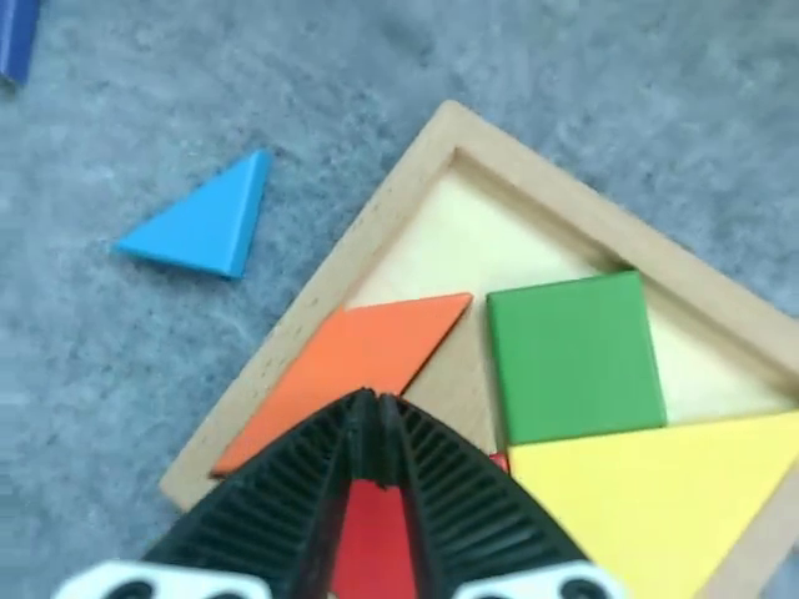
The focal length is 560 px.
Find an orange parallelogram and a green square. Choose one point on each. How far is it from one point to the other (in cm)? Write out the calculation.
Orange parallelogram: at (356, 361), depth ≈ 13.3 cm
Green square: at (574, 356), depth ≈ 12.6 cm
Offset in the image plane ≈ 5.0 cm
Depth offset = 13.3 − 12.6 = 0.7 cm
Total distance = √(offset in the image plane² + depth offset²) = √(5.0² + 0.7²) = 5.0 cm
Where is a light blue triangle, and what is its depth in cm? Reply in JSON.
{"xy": [201, 225], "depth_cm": 14.1}
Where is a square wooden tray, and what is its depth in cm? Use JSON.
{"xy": [375, 211], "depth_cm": 13.7}
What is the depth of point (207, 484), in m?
0.134
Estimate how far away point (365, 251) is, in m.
0.136
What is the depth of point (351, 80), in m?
0.150
